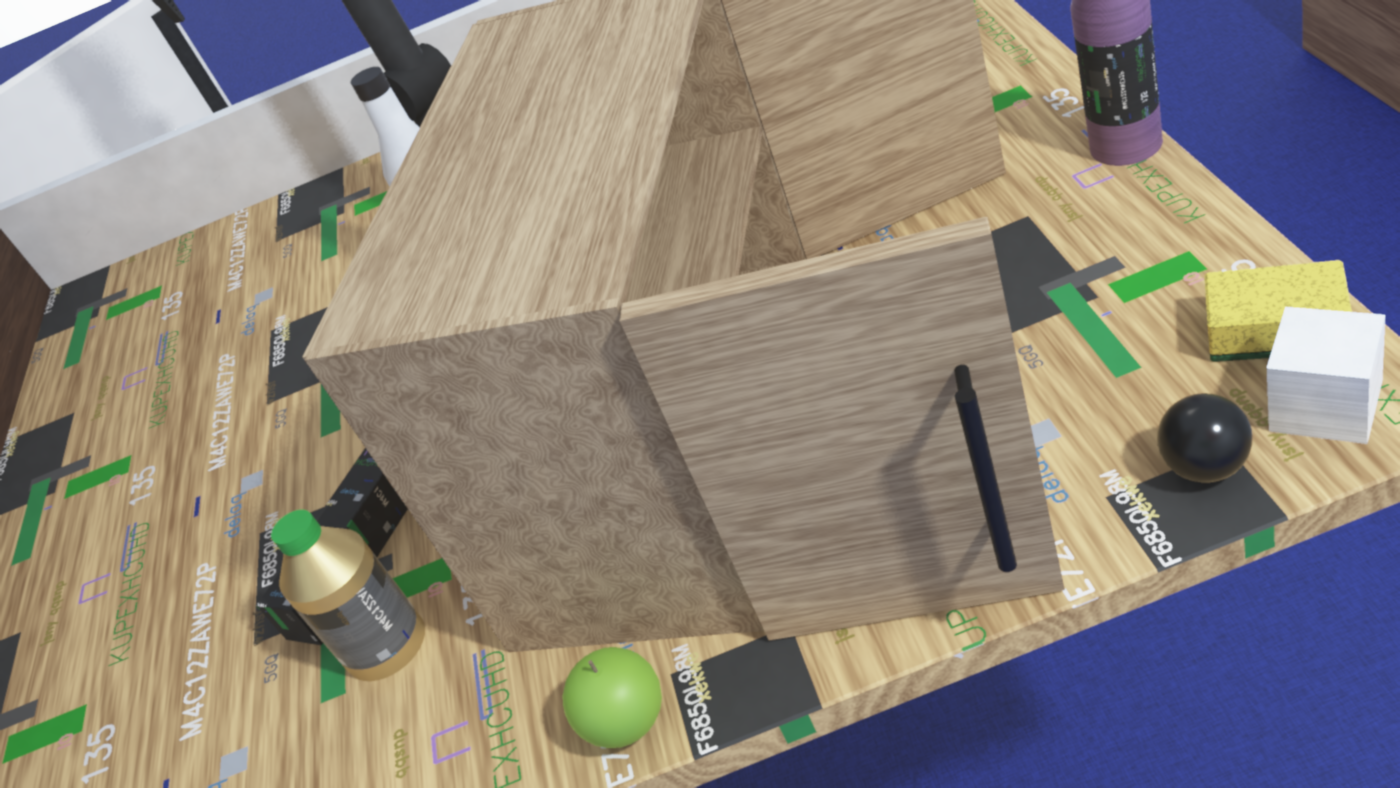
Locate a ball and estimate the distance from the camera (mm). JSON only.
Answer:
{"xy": [1204, 437], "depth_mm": 791}

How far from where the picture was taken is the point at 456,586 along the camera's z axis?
0.975 m

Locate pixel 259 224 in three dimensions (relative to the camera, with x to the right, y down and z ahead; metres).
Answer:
(-0.521, -0.200, 1.519)

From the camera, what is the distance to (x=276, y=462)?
45.79 inches

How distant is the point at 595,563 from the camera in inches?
32.48

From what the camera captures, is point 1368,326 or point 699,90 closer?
point 1368,326

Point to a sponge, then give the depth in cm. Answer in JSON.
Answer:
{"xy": [1264, 302], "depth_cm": 87.5}

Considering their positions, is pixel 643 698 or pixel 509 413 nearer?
pixel 509 413

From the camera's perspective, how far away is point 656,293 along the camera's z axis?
2.990 ft

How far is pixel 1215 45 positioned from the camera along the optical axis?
247.6cm

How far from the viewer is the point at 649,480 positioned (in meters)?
0.762

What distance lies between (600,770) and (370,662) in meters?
0.206

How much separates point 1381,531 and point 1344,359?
95.9 cm

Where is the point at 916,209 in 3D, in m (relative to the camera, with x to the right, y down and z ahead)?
(0.189, -0.161, 1.125)

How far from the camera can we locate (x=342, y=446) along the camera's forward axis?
114.9cm

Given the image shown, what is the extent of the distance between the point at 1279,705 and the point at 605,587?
100.6 centimetres

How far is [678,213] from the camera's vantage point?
97.7cm

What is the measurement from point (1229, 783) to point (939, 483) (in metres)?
0.924
